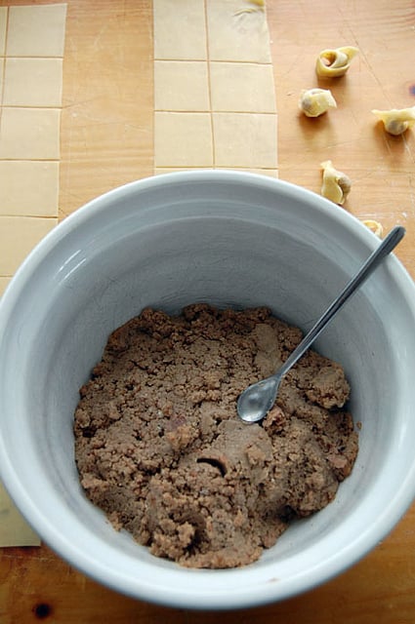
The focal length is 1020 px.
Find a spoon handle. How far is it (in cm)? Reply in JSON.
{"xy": [345, 295], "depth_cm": 53.2}
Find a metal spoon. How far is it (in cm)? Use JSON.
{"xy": [269, 386], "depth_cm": 56.3}
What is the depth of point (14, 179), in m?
0.692
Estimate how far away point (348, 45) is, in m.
0.744
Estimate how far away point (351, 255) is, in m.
0.545
